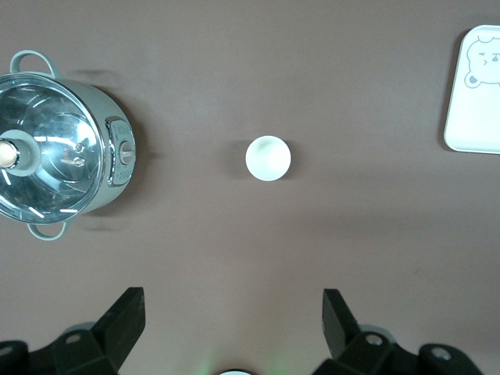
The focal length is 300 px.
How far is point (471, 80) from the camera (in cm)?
55.3
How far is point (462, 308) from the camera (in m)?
0.644
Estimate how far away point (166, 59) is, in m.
0.573
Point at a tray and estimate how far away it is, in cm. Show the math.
Location: (476, 86)
Edges: (471, 29), (471, 151)
Apparent span = 151 - 29 = 122 px
Physical span ≈ 21.8 cm
Depth = focal length × physical span / apparent span = 300 × 21.8 / 122 = 53.6 cm
